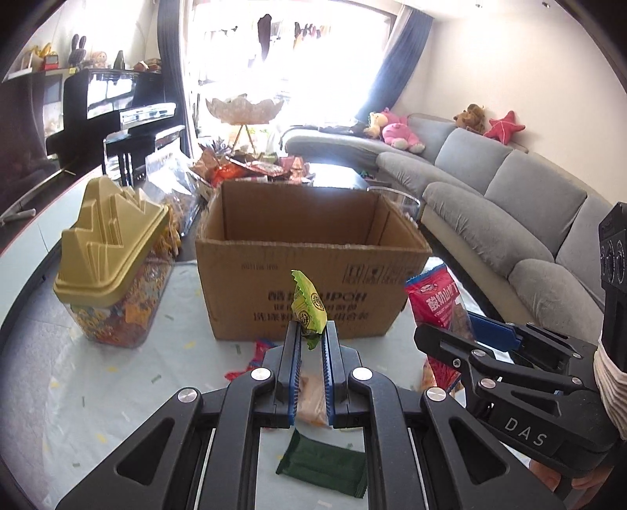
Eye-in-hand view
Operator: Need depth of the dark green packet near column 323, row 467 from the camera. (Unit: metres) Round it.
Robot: 0.17 m.
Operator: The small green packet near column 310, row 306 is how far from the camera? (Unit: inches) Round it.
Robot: 4 in.
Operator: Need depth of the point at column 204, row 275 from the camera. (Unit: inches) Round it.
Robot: 8 in.
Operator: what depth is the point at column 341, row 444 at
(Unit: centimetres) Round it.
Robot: 20 cm.
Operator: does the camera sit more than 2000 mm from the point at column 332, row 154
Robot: No.
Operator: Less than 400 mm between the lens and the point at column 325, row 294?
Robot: Yes.
